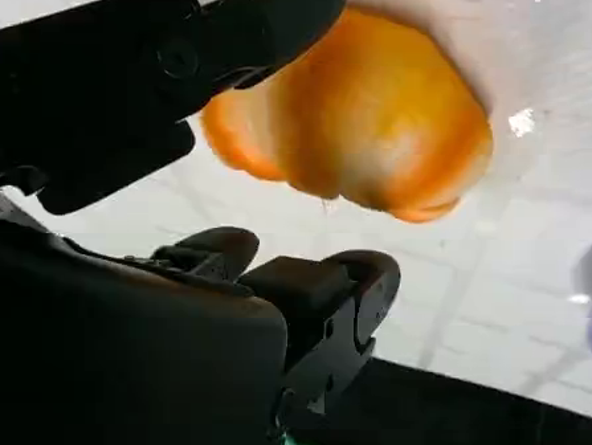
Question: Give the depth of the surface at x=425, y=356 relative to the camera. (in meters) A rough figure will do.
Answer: 0.46 m

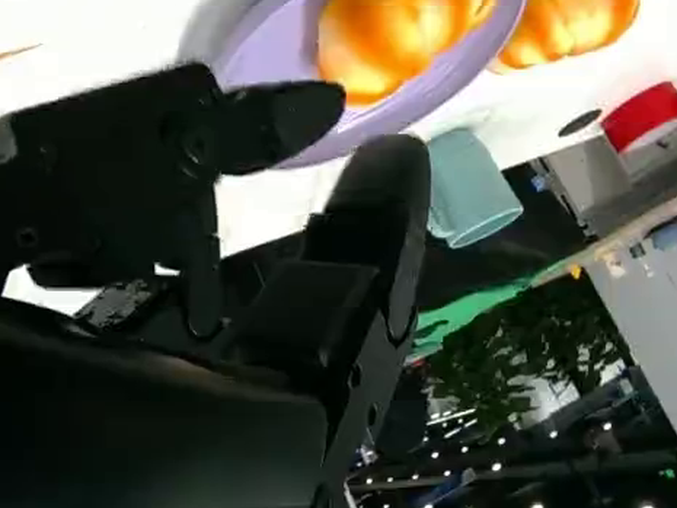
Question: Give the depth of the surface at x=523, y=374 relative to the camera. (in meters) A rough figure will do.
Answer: 3.85 m

